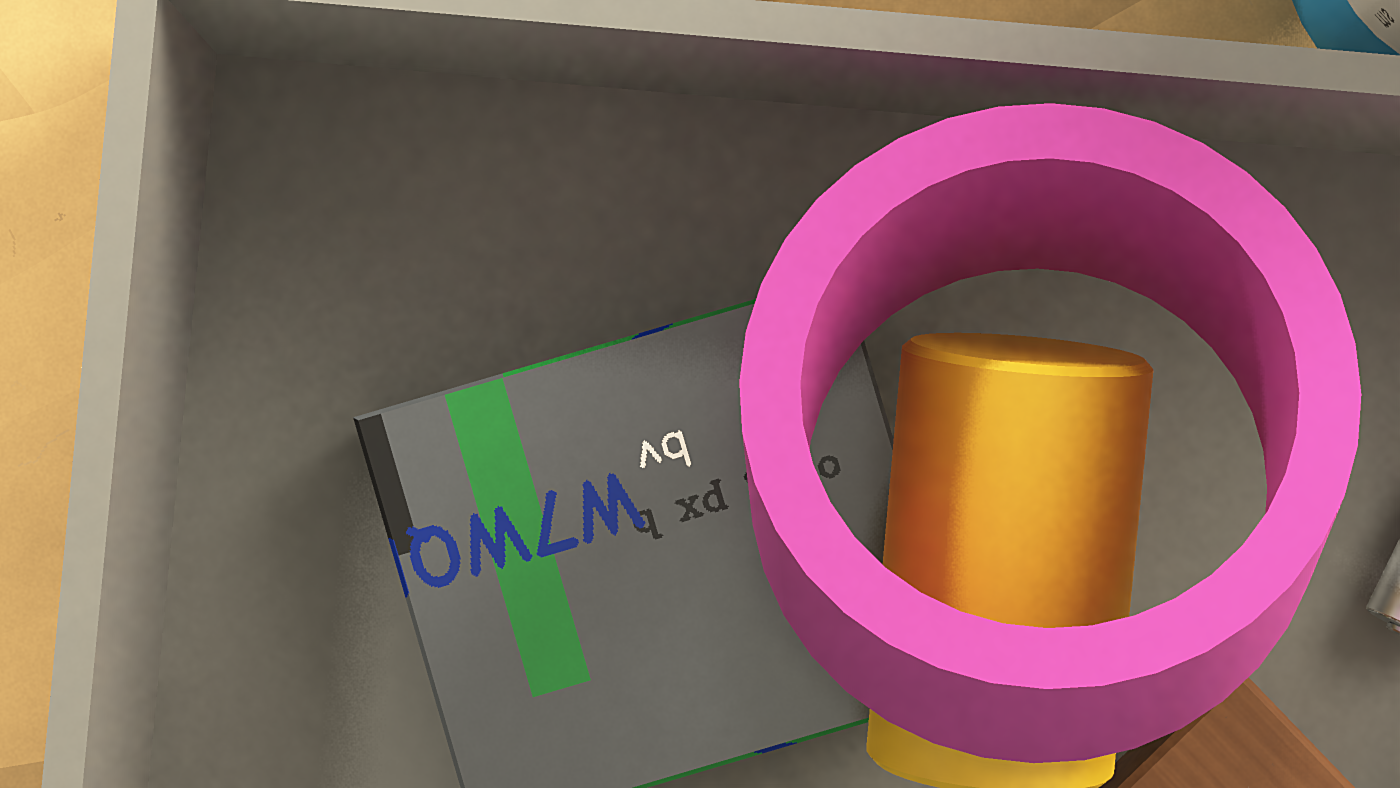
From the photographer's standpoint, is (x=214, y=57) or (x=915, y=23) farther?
(x=214, y=57)

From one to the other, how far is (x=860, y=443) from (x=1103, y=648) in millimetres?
101

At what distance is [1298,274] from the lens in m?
0.556

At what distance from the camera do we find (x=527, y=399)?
630mm

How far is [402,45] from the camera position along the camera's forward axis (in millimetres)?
629

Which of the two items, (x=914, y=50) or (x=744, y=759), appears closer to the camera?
(x=914, y=50)

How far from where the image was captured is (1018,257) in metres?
0.604

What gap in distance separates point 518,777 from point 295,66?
0.451 feet

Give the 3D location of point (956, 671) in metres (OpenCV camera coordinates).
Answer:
(0.038, 0.041, 0.538)

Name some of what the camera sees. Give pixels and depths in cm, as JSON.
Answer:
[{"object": "cylinder", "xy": [1013, 508], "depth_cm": 58.1}]

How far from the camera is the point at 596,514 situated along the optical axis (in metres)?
0.629

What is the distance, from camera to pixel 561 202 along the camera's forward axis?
659 mm

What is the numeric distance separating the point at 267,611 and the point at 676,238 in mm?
101

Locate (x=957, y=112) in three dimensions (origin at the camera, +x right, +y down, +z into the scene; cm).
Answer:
(4.7, -5.1, 65.3)

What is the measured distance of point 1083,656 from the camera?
1.766 feet

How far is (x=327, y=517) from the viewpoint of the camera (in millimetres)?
656

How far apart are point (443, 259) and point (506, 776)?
9.7 centimetres
